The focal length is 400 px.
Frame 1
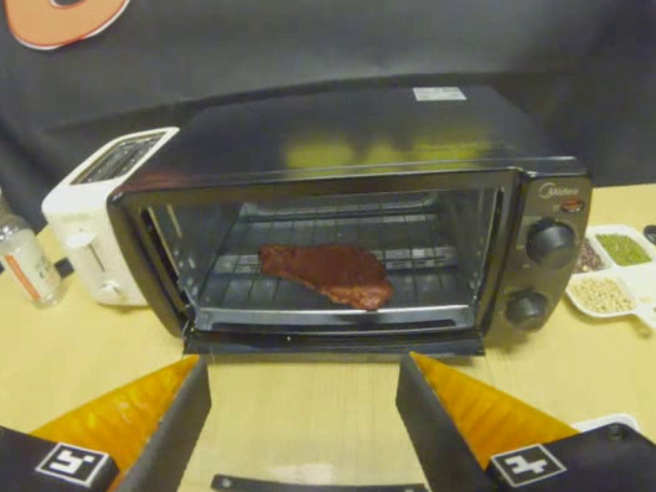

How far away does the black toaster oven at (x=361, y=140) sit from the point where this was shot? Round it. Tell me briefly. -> I'd estimate 28 cm.
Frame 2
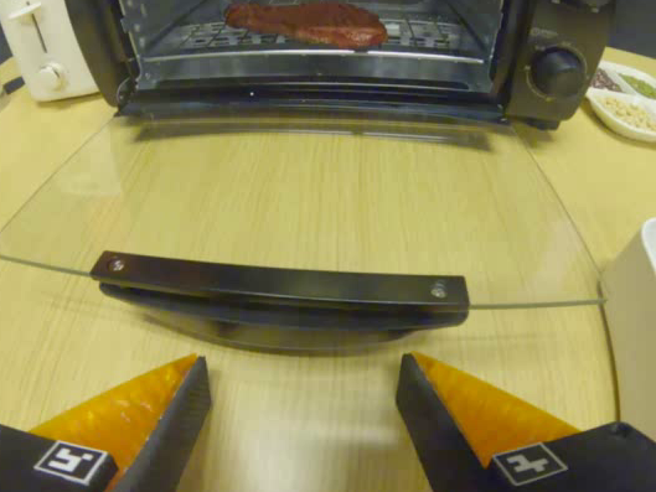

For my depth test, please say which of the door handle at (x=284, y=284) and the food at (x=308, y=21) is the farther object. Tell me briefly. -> My answer is the food.
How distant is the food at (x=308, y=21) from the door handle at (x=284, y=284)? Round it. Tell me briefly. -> Around 22 cm.
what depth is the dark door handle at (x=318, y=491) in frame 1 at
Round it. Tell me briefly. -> I'd estimate 23 cm.
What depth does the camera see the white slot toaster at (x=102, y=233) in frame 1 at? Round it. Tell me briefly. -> Its depth is about 35 cm.
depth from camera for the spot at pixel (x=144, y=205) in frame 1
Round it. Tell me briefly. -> About 26 cm from the camera.
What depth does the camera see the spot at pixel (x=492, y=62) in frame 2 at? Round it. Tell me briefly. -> Roughly 22 cm from the viewpoint.
